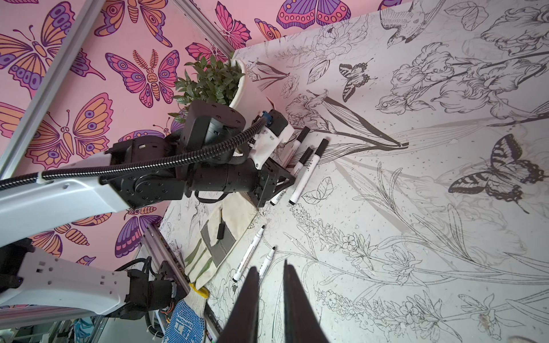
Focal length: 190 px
Gripper should avoid the plant pot near 250,101. Up or down in the image?
Down

Is the black cap near 306,130 outside the sphere of radius 49 centimetres centered on the gripper fingertips?
No

Hey, the place where the plant pot near 250,101 is: how would the pen cap near 323,145 have to move to get there, in the camera's left/right, up/down and forward/back?
14.8 centimetres left, 9.3 centimetres up and 3.6 centimetres forward

